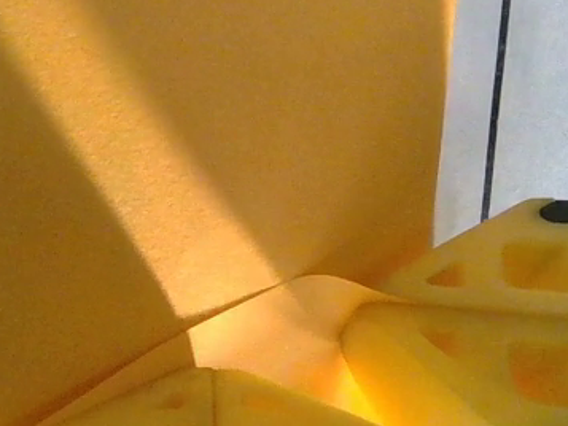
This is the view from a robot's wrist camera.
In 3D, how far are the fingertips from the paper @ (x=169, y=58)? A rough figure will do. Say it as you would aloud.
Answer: two inches
